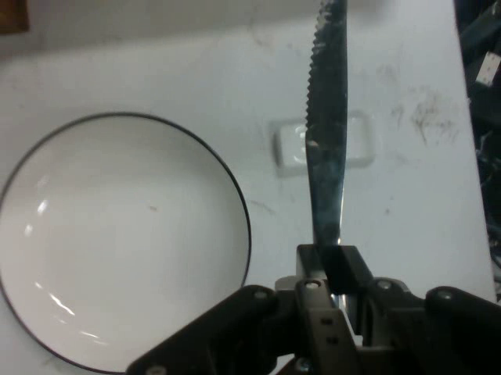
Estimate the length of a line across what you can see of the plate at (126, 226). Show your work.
True size: about 18.1 cm
Opposite edges: (11, 307), (219, 157)
Size in pixels = sqrt((219 - 11)^2 + (307 - 157)^2) = 256 px
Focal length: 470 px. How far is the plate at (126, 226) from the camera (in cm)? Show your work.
Depth = focal length * true size / size in pixels = 470 * 18.1 / 256 = 33.2 cm
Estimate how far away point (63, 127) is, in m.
0.34
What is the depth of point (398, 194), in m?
0.36
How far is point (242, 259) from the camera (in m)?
0.35
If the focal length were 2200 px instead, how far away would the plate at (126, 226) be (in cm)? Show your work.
Depth = focal length * true size / size in pixels = 2200 * 18.1 / 256 = 155.5 cm
